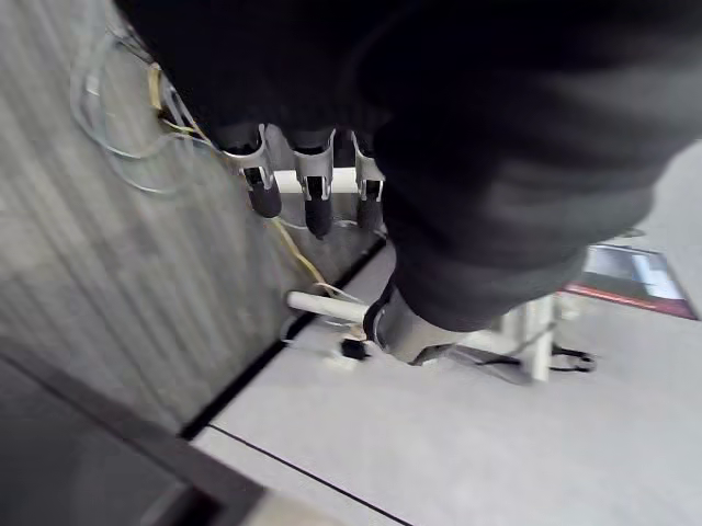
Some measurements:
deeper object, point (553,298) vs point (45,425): point (553,298)
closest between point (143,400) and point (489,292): point (489,292)
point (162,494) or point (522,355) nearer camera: point (162,494)
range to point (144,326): 68.7 cm
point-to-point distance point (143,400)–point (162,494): 70.3 cm
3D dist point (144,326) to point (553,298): 84.1 cm
